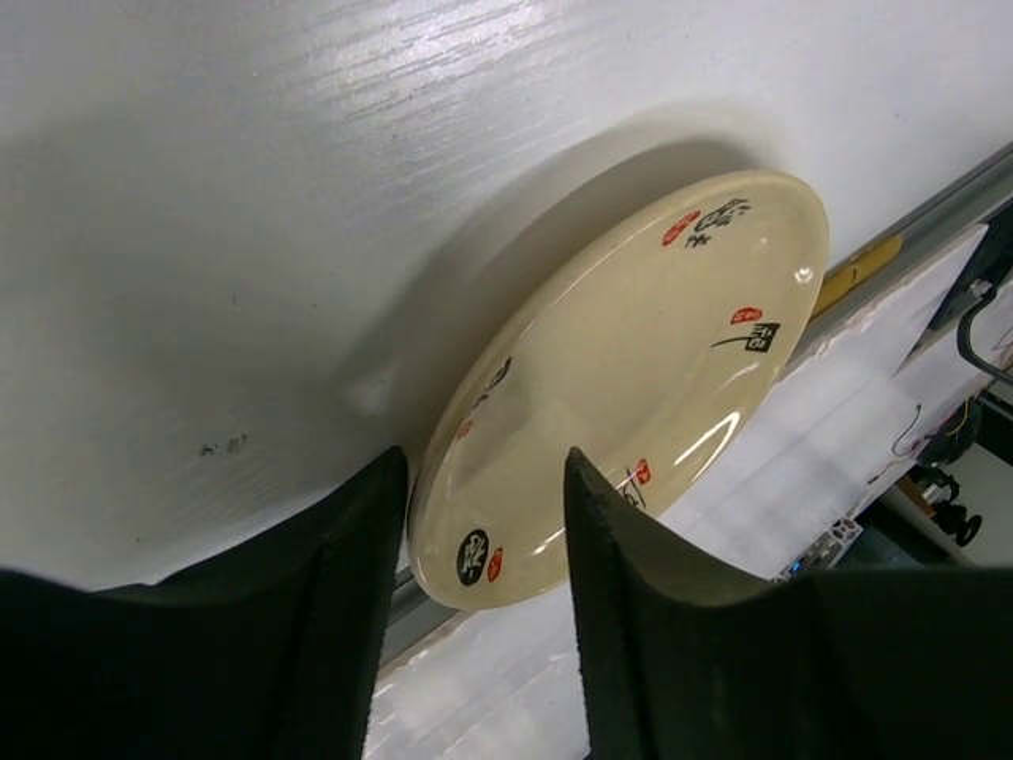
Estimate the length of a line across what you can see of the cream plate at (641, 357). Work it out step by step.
Actual size: about 14.1 cm
Edges: (424, 587), (805, 185)
Size in the image = sqrt((805 - 424)^2 + (587 - 185)^2) = 554 px
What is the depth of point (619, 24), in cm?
11.0
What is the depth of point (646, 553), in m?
0.084
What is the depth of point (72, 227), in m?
0.079
